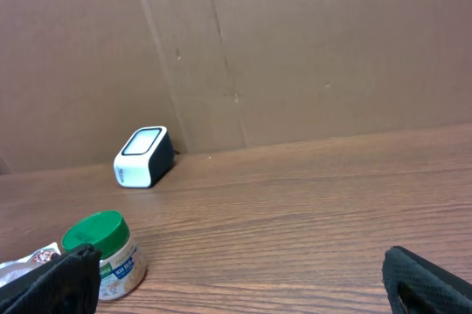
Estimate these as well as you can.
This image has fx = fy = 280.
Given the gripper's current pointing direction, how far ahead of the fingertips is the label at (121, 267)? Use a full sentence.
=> Along where the gripper points, the separation between its tips and the label at (121, 267) is 16.4 cm.
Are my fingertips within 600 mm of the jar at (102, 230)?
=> Yes
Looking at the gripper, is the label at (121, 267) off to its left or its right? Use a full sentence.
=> Relative to the end effector, the label at (121, 267) falls on the left.
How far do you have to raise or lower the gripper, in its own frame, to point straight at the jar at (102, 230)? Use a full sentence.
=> The up/down offset of the jar at (102, 230) from the tool axis, in gripper coordinates, is 13.5 cm down.
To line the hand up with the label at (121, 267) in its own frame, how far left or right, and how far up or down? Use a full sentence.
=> To center the label at (121, 267) on the tool axis, the gripper moves 14.4 cm to the left and 17.5 cm down.
